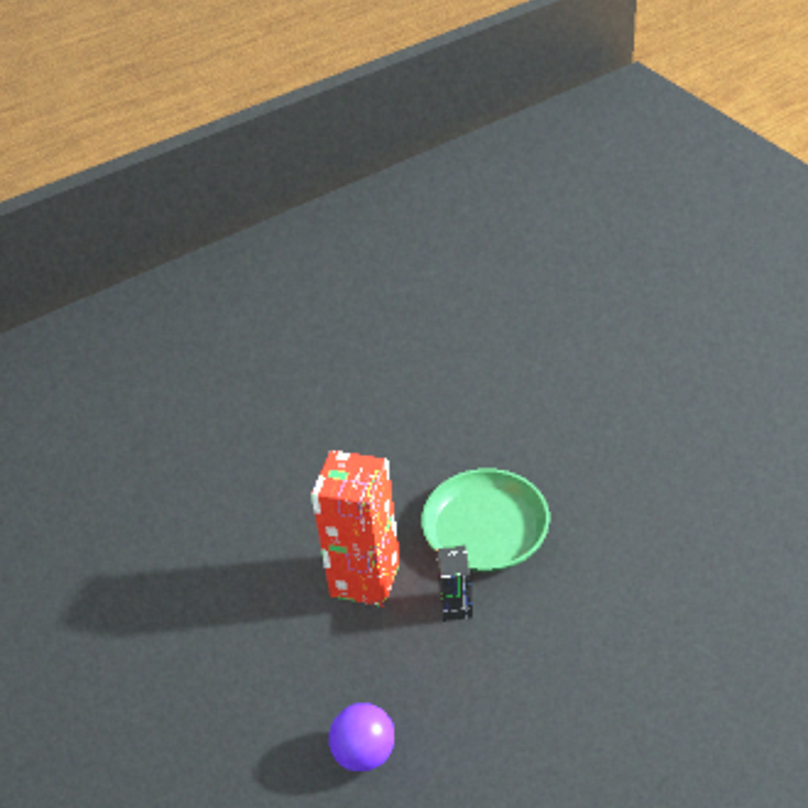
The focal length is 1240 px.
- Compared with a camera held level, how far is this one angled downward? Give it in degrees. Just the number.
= 46
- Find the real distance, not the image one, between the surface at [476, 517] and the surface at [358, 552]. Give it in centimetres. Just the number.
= 12
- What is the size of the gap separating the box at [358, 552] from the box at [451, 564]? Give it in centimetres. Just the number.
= 4
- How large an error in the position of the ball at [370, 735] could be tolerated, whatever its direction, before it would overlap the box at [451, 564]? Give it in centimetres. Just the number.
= 9
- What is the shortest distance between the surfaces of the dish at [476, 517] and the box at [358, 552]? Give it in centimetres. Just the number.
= 2
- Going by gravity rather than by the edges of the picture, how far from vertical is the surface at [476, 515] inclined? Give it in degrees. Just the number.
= 90
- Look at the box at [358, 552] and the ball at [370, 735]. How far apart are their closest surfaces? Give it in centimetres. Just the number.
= 9
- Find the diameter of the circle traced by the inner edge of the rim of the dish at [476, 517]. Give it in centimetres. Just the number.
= 9
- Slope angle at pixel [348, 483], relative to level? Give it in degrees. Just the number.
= 0
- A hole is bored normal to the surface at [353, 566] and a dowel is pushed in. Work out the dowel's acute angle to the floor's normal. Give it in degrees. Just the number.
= 90
